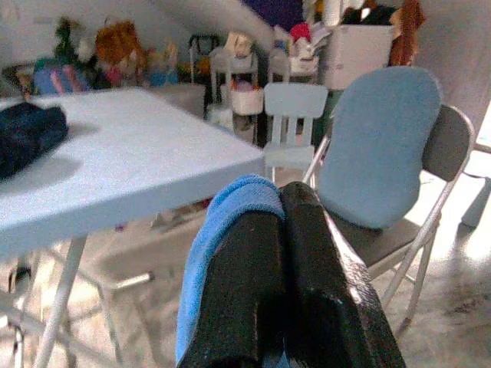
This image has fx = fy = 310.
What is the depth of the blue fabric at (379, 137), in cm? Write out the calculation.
Actual span ≈ 45.0 cm
Endpoints: (358, 224), (397, 67)
Span in the image = √((397 − 358)² + (224 − 67)²) = 162 px
Depth = focal length × actual span ÷ span in the image = 310 × 45.0 ÷ 162 = 86.1 cm
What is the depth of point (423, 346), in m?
0.988
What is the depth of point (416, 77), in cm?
81.2
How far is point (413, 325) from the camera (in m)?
1.067
